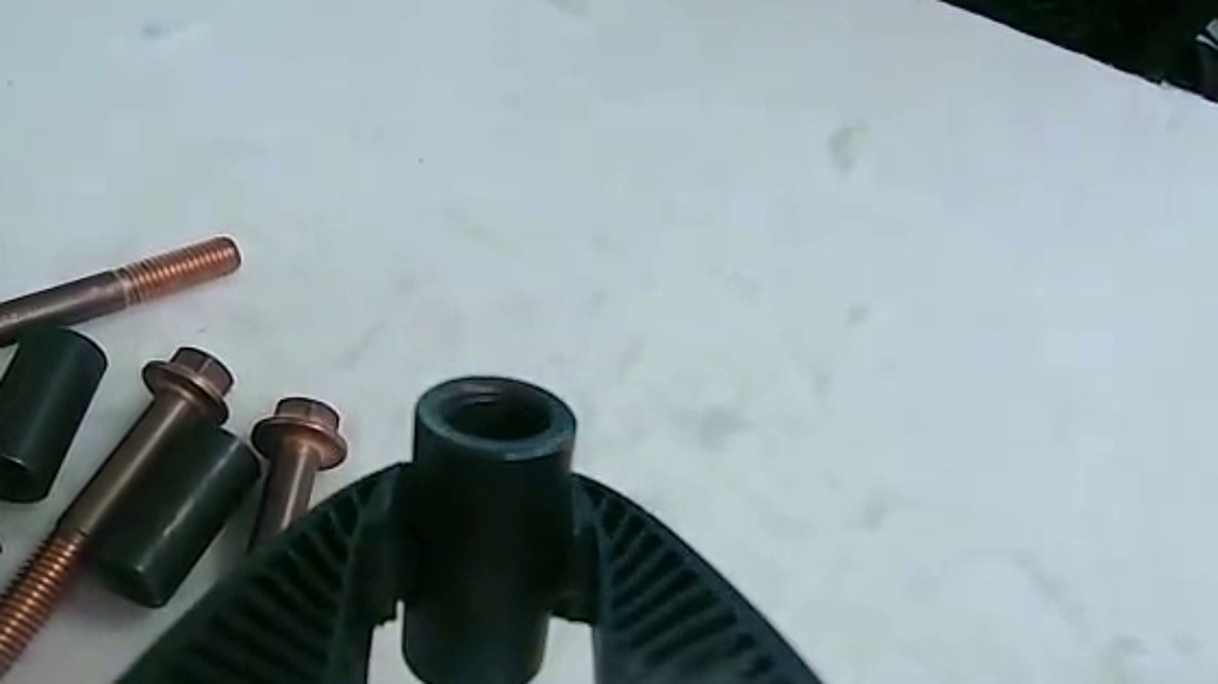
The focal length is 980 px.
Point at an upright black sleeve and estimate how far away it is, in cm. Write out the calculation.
Location: (491, 487)
Edge pixels: (398, 537), (578, 537)
Span in the image = 578 − 398 = 180 px
Physical span ≈ 2.3 cm
Distance from the camera = focal length × physical span ÷ span in the image = 980 × 2.3 ÷ 180 = 12.5 cm
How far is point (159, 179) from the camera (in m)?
0.27
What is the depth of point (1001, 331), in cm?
29.1
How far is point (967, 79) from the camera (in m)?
0.38
